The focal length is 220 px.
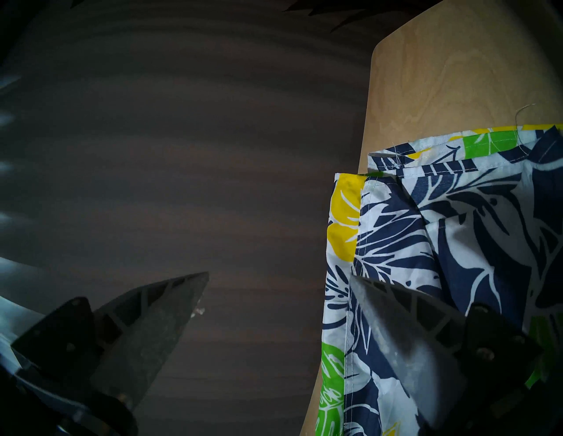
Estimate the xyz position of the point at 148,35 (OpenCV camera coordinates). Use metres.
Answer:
(-0.443, -0.616, 0.589)

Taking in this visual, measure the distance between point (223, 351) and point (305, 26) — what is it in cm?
131.6

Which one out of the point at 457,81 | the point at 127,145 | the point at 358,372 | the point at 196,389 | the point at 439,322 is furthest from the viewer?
the point at 196,389

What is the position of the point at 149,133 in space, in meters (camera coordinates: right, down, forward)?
(-0.420, -0.270, 0.652)

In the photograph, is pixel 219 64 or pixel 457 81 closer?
pixel 457 81

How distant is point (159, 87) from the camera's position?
633 mm

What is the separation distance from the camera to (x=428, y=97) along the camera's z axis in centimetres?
17.8

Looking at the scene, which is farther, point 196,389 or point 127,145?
point 196,389

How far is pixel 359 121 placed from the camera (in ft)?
2.557

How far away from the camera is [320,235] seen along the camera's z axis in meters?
0.830

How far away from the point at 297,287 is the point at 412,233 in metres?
0.728

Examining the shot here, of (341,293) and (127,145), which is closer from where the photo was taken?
(341,293)

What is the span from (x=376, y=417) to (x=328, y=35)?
3.362 ft

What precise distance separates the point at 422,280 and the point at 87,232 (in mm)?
942

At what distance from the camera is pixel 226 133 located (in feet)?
2.294

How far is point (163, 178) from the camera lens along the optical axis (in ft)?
2.248

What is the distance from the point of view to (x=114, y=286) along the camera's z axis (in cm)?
72.1

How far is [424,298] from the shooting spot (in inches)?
2.91

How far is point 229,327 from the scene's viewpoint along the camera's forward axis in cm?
83.3

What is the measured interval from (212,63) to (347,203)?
0.715 metres

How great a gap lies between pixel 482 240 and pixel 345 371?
0.593 feet

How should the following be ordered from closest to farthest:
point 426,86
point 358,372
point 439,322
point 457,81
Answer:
point 439,322 → point 457,81 → point 426,86 → point 358,372

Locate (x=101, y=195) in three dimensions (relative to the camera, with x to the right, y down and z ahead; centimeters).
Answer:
(-60.1, -7.2, 65.5)
